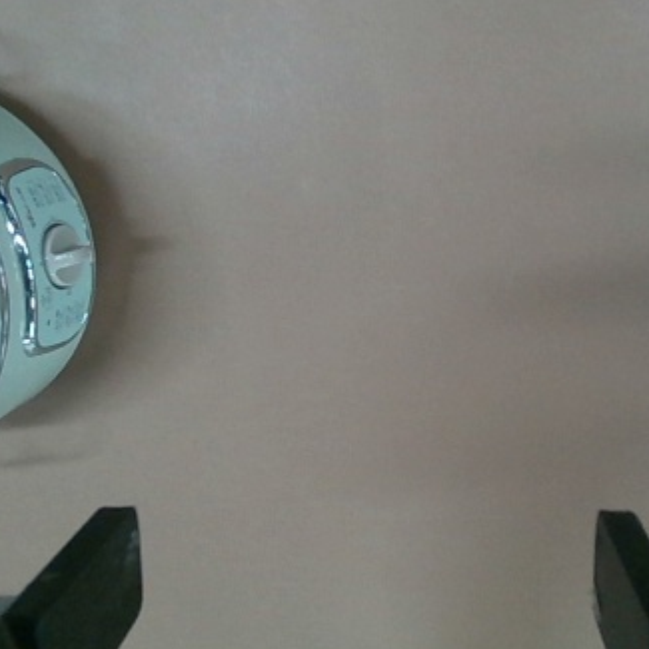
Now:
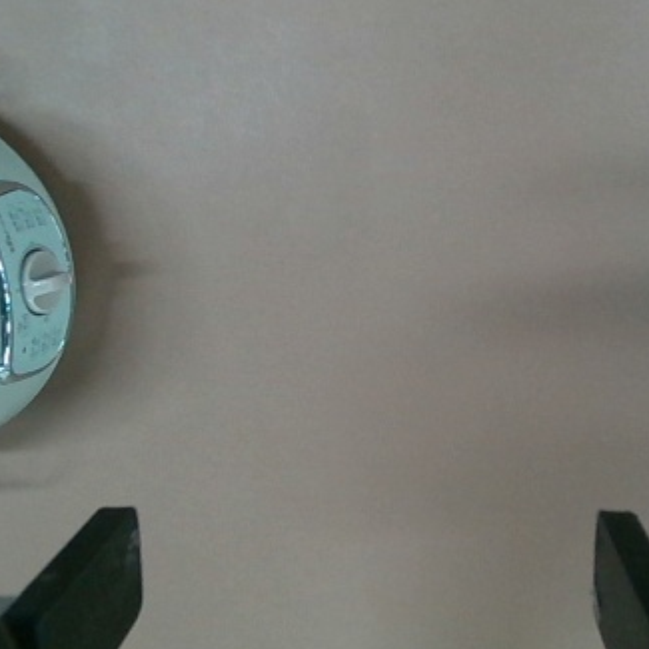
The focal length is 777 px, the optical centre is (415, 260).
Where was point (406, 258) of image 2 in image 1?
[419, 225]
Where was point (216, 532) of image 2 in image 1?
[242, 500]
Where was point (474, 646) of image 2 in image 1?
[498, 606]
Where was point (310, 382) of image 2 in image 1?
[329, 350]
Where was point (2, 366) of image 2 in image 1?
[28, 339]
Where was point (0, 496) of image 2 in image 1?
[31, 470]
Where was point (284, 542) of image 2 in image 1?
[308, 508]
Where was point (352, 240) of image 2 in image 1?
[365, 208]
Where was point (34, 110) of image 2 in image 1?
[50, 90]
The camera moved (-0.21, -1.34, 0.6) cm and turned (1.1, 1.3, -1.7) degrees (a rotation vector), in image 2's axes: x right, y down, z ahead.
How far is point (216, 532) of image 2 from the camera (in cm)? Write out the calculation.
In image 1: (242, 500)
Lens distortion: small
Corrected for the turn = (242, 500) rotated by (-1.1, -1.3, 1.7) degrees = (215, 512)
Parallax in y = 512 - 532 = -20 px
Pixels from centre = 512 - 260 = 252 px
Depth = (focal length × move down - pixels from centre × move ahead) / parallax = (777 × (-1.34) - 252 × 0.6) / (-20) = (-1041.18 - 151.2) / (-20) = -1192.38 / (-20) = 59.6 cm
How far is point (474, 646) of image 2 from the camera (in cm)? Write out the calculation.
In image 1: (498, 606)
Lens distortion: small
Corrected for the turn = (498, 606) rotated by (-1.1, -1.3, 1.7) degrees = (470, 625)
Parallax in y = 625 - 646 = -21 px
Pixels from centre = 625 - 260 = 365 px
Depth = (focal length × move down - pixels from centre × move ahead) / parallax = (777 × (-1.34) - 365 × 0.6) / (-21) = (-1041.18 - 219) / (-21) = -1260.18 / (-21) = 60.0 cm
